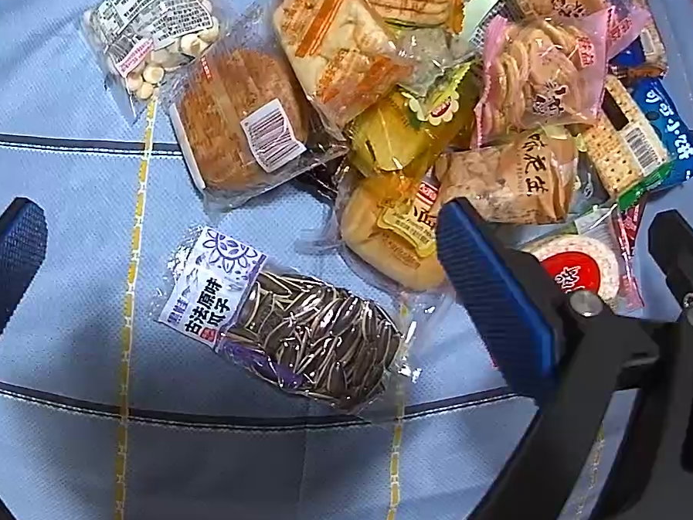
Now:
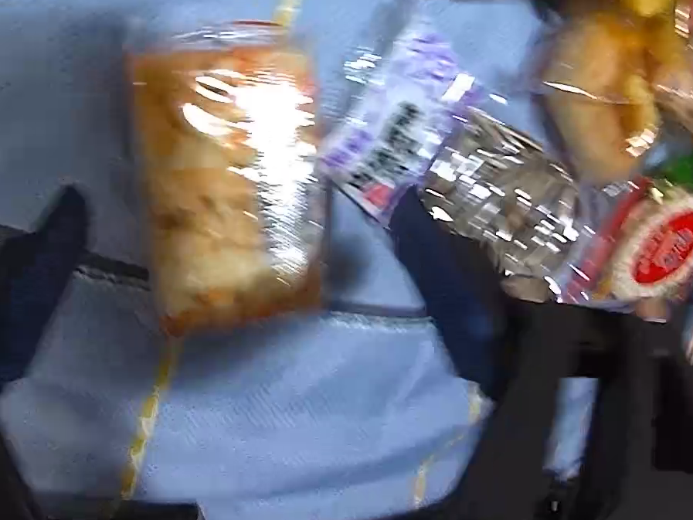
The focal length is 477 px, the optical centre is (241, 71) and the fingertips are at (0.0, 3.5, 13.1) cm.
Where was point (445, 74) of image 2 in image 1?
[233, 255]
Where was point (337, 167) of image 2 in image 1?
[174, 323]
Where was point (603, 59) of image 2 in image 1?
[361, 209]
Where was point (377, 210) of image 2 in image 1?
[212, 343]
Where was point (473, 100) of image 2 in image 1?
[260, 266]
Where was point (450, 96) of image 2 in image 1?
[241, 267]
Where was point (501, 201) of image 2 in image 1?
[295, 322]
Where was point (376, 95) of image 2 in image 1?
[187, 278]
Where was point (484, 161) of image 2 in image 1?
[276, 301]
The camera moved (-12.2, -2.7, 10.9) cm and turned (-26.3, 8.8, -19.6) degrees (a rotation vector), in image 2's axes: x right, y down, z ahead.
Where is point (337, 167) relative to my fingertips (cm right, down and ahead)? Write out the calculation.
Match in image 1: (174, 323)
Lens distortion: too large to triangulate
Depth ≈ 13.8 cm
Right of the camera ≈ 2.9 cm
Down from the camera ≈ 2.9 cm
From the fingertips = (right, down, depth) − fingertips = (2.9, 2.9, 13.8) − (0.0, 3.5, 13.1) = (2.9, -0.6, 0.7) cm
Between the fingers? maybe
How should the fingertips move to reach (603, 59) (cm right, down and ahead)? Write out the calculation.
Match in image 1: (361, 209)
Lens distortion: too large to triangulate
Depth ≈ 14.2 cm
Right of the camera ≈ 13.7 cm
Down from the camera ≈ -0.4 cm
From the fingertips = (right, down, depth) − fingertips = (13.7, -0.4, 14.2) − (0.0, 3.5, 13.1) = (13.7, -3.9, 1.1) cm
Between the fingers? no
